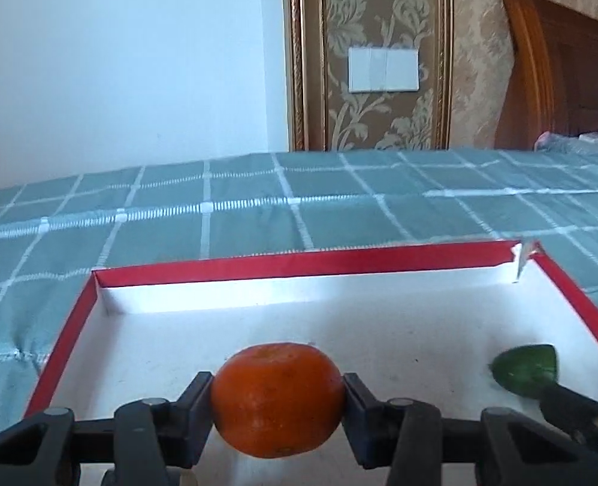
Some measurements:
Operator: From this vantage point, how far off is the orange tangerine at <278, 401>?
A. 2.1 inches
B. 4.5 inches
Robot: B
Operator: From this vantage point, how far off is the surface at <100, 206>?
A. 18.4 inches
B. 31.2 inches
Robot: A
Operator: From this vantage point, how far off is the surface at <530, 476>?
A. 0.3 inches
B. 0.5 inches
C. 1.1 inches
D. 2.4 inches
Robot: D
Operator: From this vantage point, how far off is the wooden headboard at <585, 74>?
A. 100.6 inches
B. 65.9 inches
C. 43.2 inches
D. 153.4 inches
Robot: C
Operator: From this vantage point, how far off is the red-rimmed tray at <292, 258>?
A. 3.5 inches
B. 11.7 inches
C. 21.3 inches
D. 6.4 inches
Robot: B
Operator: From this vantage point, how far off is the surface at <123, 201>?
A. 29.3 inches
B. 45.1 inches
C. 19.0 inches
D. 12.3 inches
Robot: C
